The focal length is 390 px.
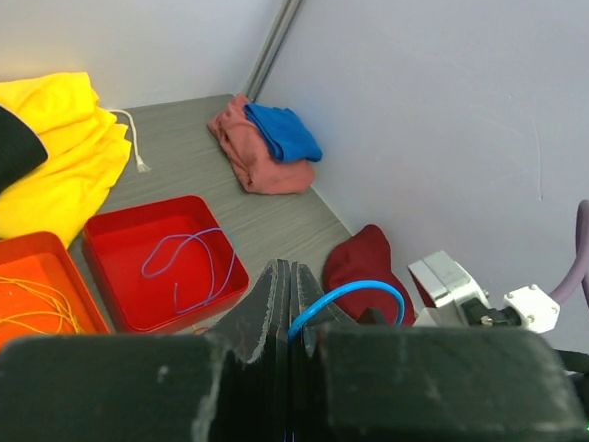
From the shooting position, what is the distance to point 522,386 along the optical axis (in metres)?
0.031

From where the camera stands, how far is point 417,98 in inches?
27.25

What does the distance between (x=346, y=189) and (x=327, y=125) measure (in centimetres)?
14.4

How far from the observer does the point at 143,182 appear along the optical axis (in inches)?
26.59

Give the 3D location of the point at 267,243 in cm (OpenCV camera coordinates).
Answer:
(-4.9, 4.1, 71.8)

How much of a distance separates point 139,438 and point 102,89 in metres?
0.773

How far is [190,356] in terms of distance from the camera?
33 millimetres

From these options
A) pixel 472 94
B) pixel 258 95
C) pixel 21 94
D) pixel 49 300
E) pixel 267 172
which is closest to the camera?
pixel 49 300

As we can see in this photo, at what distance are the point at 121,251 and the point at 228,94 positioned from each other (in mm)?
495

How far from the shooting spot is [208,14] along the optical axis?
705 millimetres

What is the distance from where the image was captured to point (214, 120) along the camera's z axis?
2.684 ft

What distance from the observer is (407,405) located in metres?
0.030

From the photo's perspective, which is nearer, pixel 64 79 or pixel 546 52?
pixel 546 52

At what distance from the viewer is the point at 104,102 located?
0.710 meters

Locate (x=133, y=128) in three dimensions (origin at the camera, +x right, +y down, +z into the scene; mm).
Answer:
(-301, -173, 732)

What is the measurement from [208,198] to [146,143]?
15.7 cm

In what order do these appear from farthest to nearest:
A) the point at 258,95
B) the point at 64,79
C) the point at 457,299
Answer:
the point at 258,95 > the point at 64,79 > the point at 457,299

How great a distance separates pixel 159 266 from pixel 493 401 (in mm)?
610

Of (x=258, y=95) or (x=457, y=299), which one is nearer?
(x=457, y=299)

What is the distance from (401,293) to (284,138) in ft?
1.275

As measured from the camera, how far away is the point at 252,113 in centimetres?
78.4

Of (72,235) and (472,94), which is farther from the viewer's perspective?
(472,94)

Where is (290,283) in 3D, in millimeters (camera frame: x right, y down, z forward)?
(-1, 18, 113)
